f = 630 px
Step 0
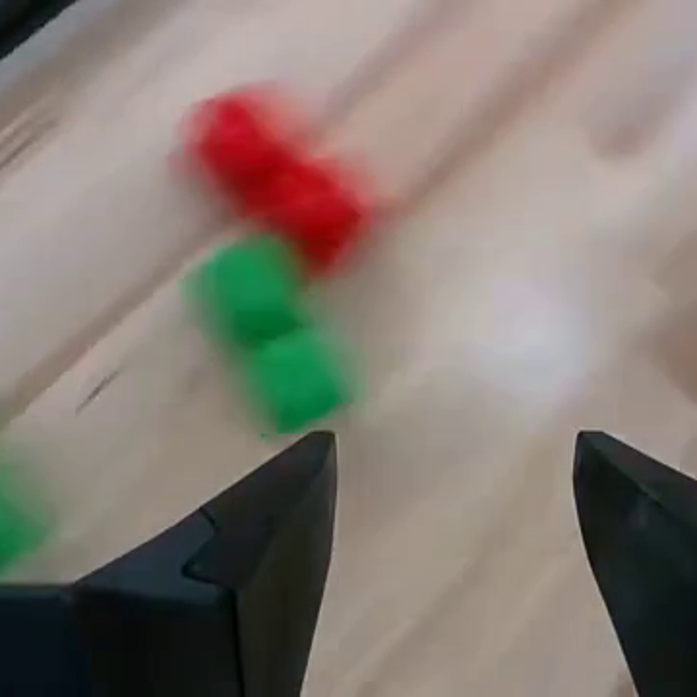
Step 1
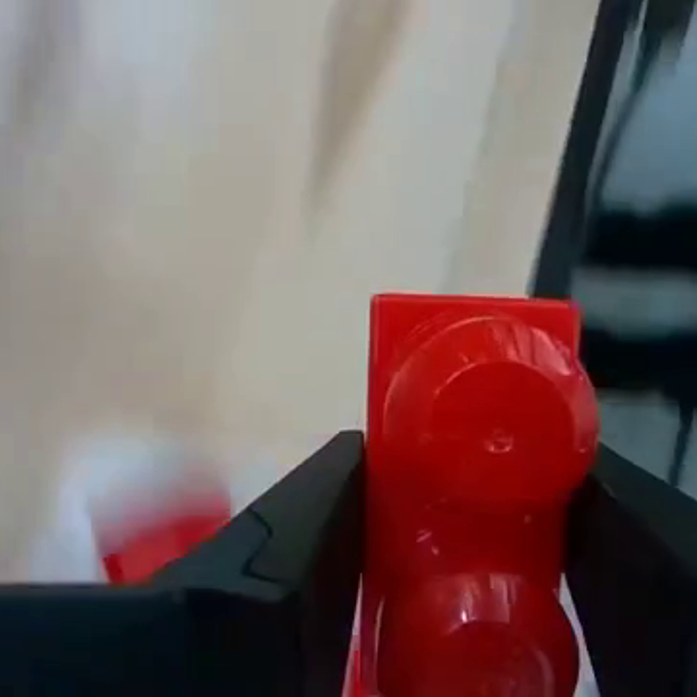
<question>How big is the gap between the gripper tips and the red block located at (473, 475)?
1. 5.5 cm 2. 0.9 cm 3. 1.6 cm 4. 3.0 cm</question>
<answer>4</answer>
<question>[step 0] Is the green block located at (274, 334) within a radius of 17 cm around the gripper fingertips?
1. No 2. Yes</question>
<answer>2</answer>
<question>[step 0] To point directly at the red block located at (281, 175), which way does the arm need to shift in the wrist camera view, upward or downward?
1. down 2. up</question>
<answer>2</answer>
